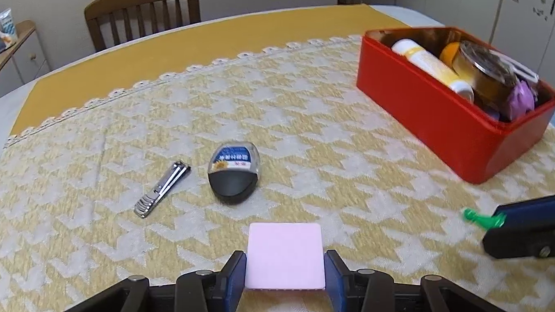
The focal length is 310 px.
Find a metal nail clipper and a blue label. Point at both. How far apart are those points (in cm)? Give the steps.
Metal nail clipper: pixel (163, 189), depth ≈ 22.2 cm
Blue label: pixel (236, 155), depth ≈ 22.9 cm
Offset across the image ≈ 6.2 cm
Depth offset = 22.9 - 22.2 = 0.7 cm
Distance = sqrt(offset across the image^2 + depth offset^2) = sqrt(6.2^2 + 0.7^2) = 6.2 cm
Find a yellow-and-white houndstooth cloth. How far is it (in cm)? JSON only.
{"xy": [329, 174], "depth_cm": 23.9}
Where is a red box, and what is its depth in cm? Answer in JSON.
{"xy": [444, 117], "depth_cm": 22.9}
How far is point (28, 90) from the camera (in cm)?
37.6
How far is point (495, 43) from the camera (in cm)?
156.6
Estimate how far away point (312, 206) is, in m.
0.218
